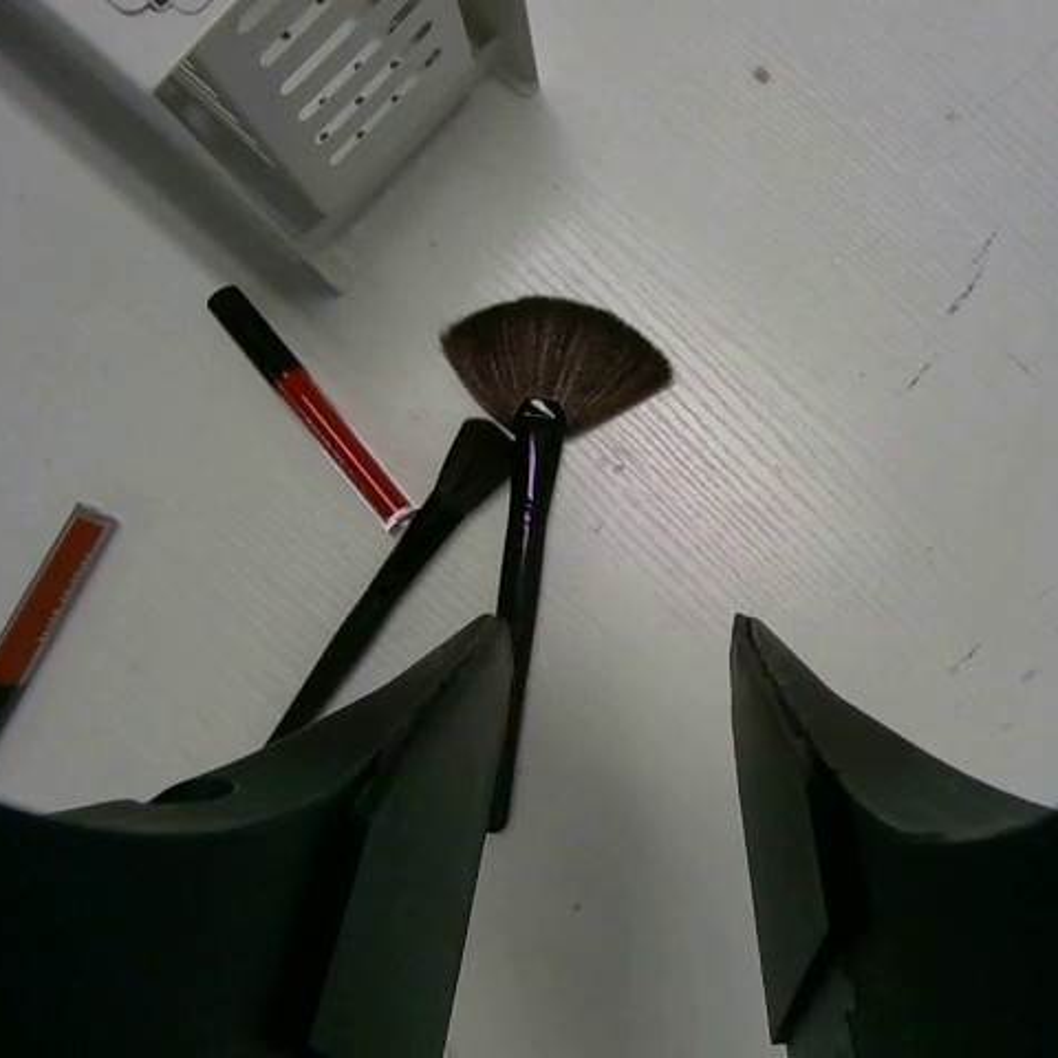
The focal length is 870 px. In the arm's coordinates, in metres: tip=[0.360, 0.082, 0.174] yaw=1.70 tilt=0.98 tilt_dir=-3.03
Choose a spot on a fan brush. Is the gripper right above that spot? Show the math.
Fan brush: pixel (554, 364)
Where the gripper would land: (623, 627)
Offset right in the picture ≈ -0.025 m
Offset up in the picture ≈ 0.092 m
Picture right, in the arm's axes = (cos(yaw), sin(yaw)) = (cos(1.70), sin(1.70)) = (-0.129, 0.992)
Picture up, in the arm's axes = (-sin(yaw), cos(yaw)) = (-0.992, -0.129)
Move = offset right × picture right + offset up × picture up = -0.025 × (-0.129, 0.992) + 0.092 × (-0.992, -0.129) = (-0.088, -0.037) m
New position = tip + move = (0.360, 0.082) + (-0.088, -0.037) = (0.272, 0.045) m
Length of the move = √((-0.088)² + (-0.037)²) = 0.095 m
Lined up (within 0.02 m)? 0.095 ≥ 0.02, so no
